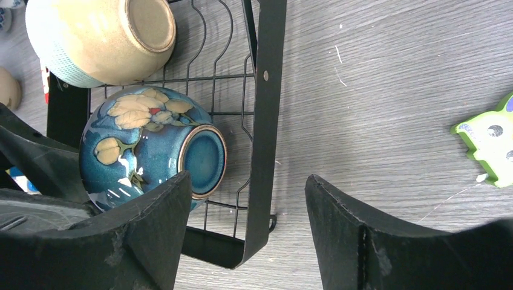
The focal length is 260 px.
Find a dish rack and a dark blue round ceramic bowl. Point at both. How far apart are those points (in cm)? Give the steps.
Dish rack: pixel (219, 21), depth ≈ 28.2 cm
Dark blue round ceramic bowl: pixel (152, 137), depth ≈ 18.0 cm
Gap across the image ≈ 13.5 cm
Depth gap = 28.2 - 18.0 = 10.2 cm
Distance = sqrt(gap across the image^2 + depth gap^2) = sqrt(13.5^2 + 10.2^2) = 16.9 cm
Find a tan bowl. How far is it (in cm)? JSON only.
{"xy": [118, 32], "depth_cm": 22.3}
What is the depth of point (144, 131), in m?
0.180
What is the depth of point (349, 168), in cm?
22.8
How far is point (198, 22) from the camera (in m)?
0.297
